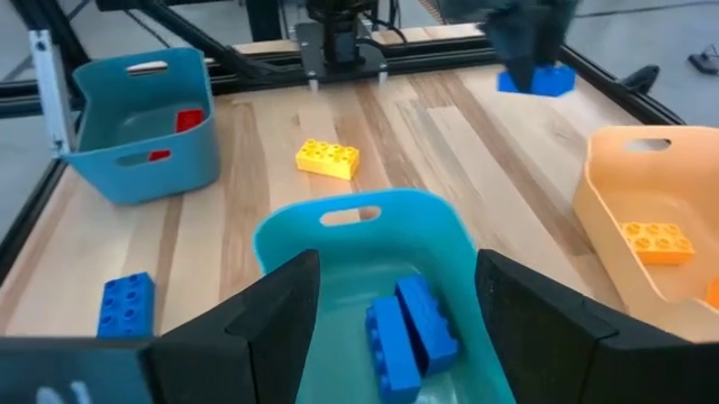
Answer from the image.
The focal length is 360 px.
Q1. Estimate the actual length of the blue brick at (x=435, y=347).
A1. 6.9 cm

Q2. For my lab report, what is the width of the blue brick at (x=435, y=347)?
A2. 2.6 cm

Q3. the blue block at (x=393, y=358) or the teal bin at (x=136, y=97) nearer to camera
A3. the blue block

